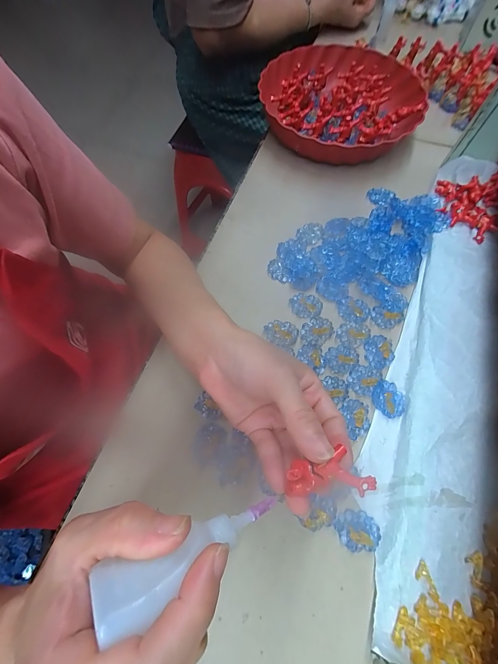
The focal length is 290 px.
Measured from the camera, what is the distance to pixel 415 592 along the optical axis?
22.9cm

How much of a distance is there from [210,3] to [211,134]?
0.810 feet

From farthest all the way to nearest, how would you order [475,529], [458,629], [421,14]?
[421,14] → [475,529] → [458,629]

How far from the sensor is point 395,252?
35.9 centimetres

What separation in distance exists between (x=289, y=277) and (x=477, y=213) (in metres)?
0.25

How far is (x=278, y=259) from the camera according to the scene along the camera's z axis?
0.36m

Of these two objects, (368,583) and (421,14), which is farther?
(421,14)

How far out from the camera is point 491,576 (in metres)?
0.23

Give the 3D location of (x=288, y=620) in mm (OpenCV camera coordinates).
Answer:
(32, 234, 233)

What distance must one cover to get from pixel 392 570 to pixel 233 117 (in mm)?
809

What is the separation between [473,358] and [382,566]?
21.6 centimetres

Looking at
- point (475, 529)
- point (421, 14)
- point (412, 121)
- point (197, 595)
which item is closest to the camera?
point (197, 595)

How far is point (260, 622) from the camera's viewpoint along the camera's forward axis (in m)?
0.23

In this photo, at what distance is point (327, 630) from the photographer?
0.23 metres

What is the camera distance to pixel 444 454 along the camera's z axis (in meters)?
0.27

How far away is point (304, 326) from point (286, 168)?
0.27 m

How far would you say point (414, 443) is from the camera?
27.0 cm

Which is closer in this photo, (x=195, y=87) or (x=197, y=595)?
(x=197, y=595)

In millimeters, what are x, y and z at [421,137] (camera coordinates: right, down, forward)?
(275, -310, 458)

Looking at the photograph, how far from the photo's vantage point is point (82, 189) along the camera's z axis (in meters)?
0.23

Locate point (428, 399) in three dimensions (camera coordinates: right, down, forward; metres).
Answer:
(0.179, 0.067, 0.285)

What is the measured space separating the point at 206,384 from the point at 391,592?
22.6cm

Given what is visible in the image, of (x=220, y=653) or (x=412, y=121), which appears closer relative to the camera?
(x=220, y=653)
